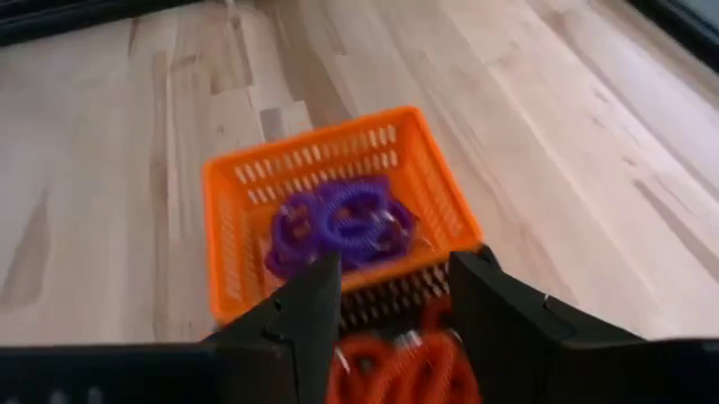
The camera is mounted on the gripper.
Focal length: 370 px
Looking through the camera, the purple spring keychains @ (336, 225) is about 241 millimetres away.
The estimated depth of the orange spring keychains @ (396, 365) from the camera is 195 millimetres.
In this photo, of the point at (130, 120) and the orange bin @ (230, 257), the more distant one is the point at (130, 120).
